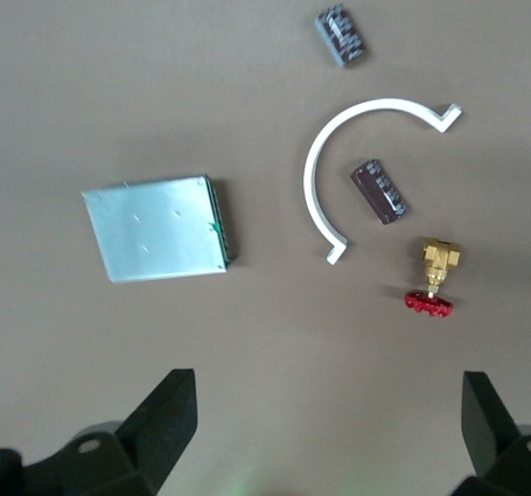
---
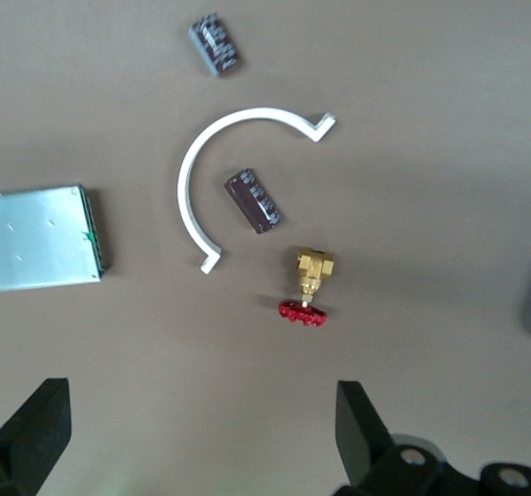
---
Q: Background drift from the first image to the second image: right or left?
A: left
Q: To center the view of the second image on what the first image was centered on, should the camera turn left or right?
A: left
